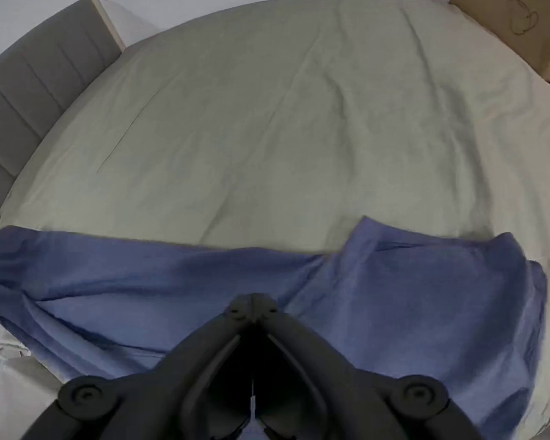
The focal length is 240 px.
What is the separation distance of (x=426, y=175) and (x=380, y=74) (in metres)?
0.193

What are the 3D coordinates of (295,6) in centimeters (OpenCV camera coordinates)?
(8.1, -64.4, 53.9)

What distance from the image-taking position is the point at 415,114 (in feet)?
0.815

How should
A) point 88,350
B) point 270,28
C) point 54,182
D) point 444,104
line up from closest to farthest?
point 88,350
point 444,104
point 54,182
point 270,28

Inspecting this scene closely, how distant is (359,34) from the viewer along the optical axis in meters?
0.375

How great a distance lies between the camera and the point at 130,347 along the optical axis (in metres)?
0.168

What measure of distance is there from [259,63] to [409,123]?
0.281 m

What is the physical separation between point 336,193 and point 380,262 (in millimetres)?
76

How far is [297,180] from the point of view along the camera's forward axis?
0.772ft

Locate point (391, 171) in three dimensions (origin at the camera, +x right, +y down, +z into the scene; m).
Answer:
(0.117, -0.045, 0.220)

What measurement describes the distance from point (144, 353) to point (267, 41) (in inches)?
22.20

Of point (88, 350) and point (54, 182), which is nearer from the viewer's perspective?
point (88, 350)

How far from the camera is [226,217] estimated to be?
0.230 m

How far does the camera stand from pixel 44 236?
269 mm

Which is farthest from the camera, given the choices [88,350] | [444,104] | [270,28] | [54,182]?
[270,28]

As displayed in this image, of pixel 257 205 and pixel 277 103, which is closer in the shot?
pixel 257 205

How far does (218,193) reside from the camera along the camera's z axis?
9.67 inches

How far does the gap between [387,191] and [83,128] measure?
62.9cm

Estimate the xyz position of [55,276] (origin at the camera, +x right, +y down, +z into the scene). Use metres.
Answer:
(-0.281, 0.083, 0.219)

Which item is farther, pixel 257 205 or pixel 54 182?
pixel 54 182

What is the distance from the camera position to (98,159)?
331mm

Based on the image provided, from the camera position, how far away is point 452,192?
0.196 metres

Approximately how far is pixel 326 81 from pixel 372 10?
17.36 inches
